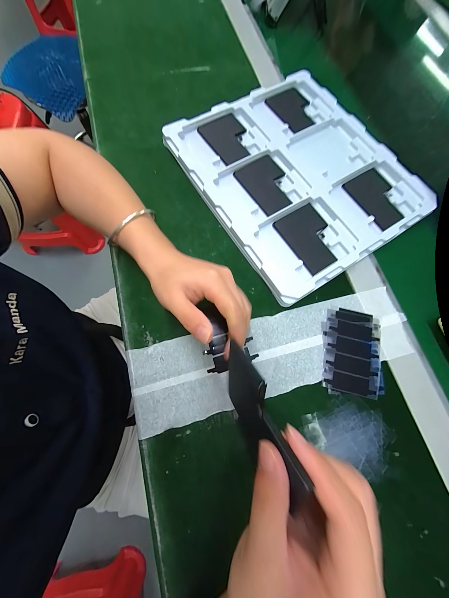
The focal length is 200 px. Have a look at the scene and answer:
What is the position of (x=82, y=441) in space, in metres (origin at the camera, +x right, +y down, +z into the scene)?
(-0.167, 0.168, 0.242)

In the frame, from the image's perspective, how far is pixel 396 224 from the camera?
0.924 feet

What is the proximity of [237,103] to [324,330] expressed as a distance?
0.375 m

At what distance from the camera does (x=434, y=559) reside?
0.200 m

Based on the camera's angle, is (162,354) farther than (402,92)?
No

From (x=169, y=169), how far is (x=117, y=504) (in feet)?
1.958

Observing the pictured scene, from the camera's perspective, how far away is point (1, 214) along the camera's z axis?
0.197 meters

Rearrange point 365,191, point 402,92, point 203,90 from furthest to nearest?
1. point 402,92
2. point 203,90
3. point 365,191

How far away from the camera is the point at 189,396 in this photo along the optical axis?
228 mm

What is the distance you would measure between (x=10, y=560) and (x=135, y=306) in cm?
21.5

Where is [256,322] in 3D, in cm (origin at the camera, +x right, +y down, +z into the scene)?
(4.0, 2.9, 25.4)

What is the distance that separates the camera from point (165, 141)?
313mm

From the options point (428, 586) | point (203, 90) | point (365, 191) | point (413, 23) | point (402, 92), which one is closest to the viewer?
point (428, 586)

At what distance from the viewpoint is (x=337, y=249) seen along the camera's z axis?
0.911ft

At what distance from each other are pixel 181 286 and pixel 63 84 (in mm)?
1108

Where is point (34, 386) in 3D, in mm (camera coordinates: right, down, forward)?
(-188, 87, 203)

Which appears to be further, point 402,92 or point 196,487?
point 402,92

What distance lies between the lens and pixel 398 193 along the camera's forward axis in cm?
30.2

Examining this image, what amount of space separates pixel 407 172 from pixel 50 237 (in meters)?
1.217

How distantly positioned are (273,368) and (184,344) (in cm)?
10.9

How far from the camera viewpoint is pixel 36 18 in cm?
107.6

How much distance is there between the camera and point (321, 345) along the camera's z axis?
0.252 m

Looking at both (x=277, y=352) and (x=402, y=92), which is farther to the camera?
(x=402, y=92)
